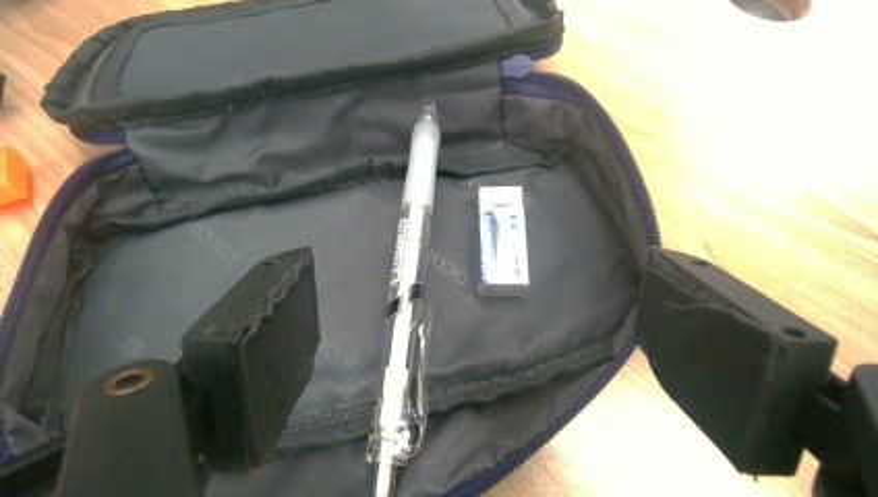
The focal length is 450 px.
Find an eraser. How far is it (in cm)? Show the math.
Location: (504, 278)
Opposite edges: (479, 241), (527, 241)
Size in pixels = 527 − 479 = 48 px
Physical size ≈ 1.7 cm
Distance = focal length × physical size / size in pixels = 450 × 1.7 / 48 = 15.9 cm
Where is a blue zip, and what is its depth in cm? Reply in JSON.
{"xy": [116, 160], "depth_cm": 17.3}
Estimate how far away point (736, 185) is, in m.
0.199
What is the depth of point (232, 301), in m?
0.074
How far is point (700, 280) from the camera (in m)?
0.079
